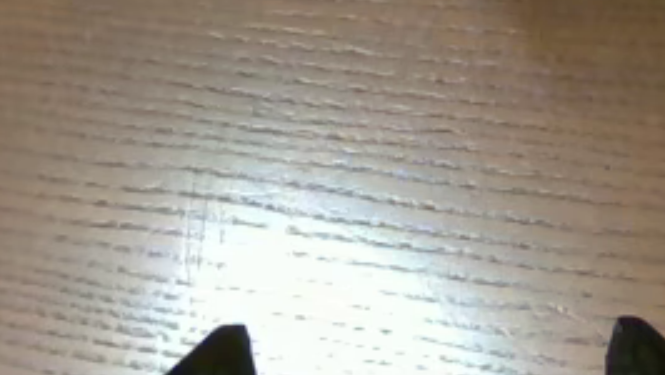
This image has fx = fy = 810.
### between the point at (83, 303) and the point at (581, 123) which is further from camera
point at (83, 303)

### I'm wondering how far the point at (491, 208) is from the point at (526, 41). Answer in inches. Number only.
1.5

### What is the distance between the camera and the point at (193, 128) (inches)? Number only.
7.4

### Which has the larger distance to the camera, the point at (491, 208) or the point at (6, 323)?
point at (6, 323)

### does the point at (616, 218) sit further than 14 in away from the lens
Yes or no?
No.

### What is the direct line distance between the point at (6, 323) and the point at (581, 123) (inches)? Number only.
5.7

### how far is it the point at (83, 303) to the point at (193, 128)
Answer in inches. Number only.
2.1

